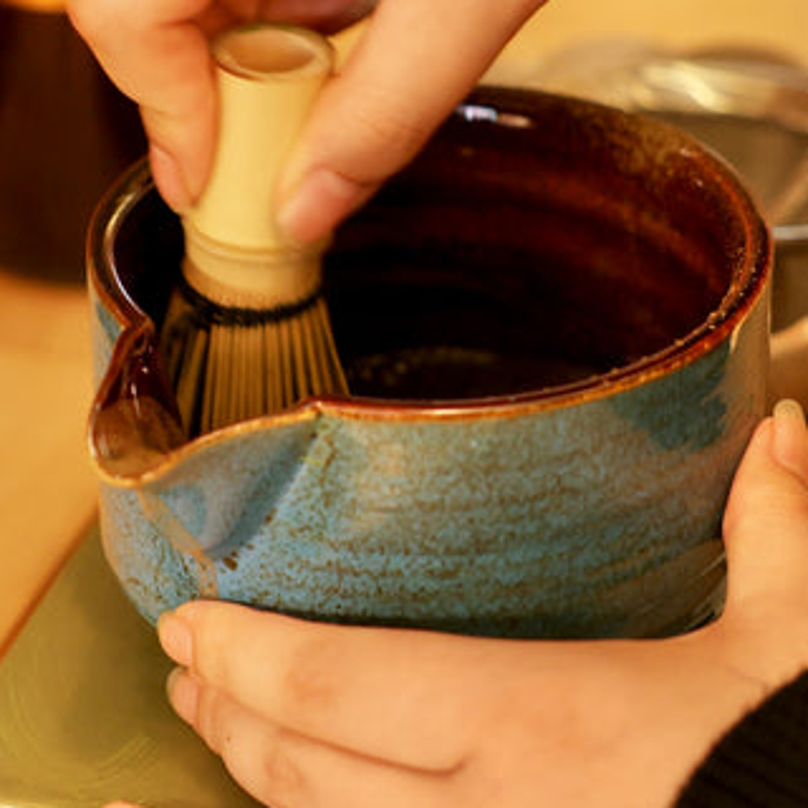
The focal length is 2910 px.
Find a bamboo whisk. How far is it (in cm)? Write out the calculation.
Position in the image: (243, 246)
Opposite edges: (233, 422), (263, 23)
Apparent span = √((263 − 233)² + (422 − 23)²) = 400 px
Real span ≈ 7.4 cm
Distance = focal length × real span / apparent span = 2910 × 7.4 / 400 = 53.8 cm
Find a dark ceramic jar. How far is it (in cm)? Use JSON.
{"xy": [21, 41], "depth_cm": 68.7}
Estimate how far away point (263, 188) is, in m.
0.53
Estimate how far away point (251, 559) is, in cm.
49.0
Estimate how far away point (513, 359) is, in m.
0.59
